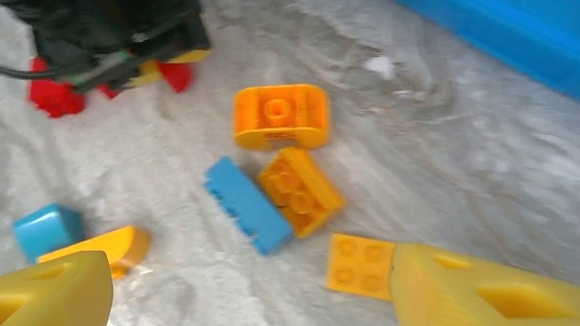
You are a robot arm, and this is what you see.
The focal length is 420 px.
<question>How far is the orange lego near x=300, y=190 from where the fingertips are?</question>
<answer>17.0 cm</answer>
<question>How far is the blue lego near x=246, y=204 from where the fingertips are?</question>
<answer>16.4 cm</answer>
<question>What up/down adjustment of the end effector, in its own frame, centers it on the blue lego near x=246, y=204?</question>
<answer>9.0 cm down</answer>
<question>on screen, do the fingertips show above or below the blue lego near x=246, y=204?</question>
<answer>below</answer>
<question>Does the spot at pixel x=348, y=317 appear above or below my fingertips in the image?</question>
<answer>below</answer>
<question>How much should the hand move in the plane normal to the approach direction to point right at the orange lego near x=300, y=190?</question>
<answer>3.3 cm right and 8.5 cm down</answer>
